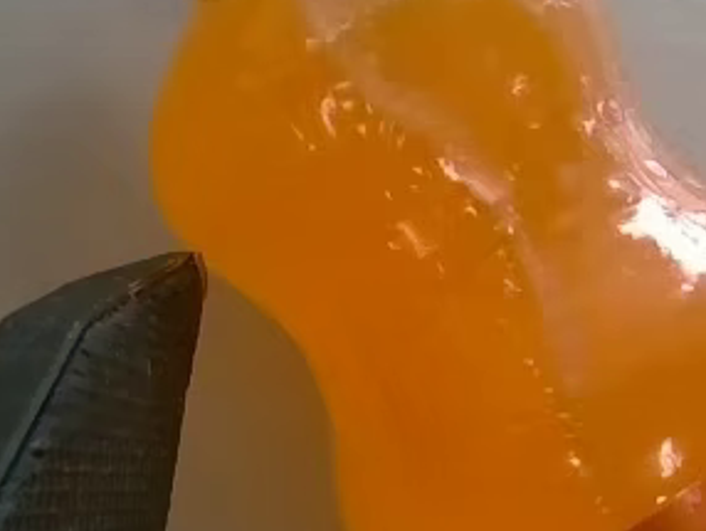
Let me know the depth of point (413, 337).
approximately 8.9 cm
What distance separates the point at (539, 391) from the camera?
approximately 8.4 cm
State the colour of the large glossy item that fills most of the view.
It is orange.
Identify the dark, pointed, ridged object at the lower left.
A gripper finger
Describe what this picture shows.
A close-up of a shiny, smooth-sided orange item with bright reflections, lying against a plain greyish surface, with a dark gripper fingertip at the lower left.
For this image, determine the depth of point (573, 139).
approximately 9.2 cm
